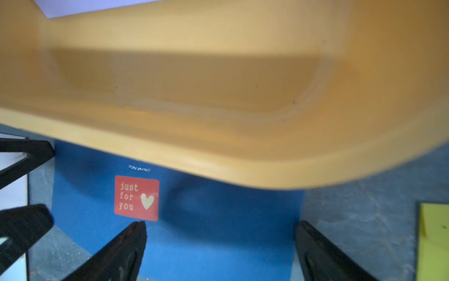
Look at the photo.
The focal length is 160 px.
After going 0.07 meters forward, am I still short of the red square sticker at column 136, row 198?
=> No
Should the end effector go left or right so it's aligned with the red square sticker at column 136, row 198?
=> Left
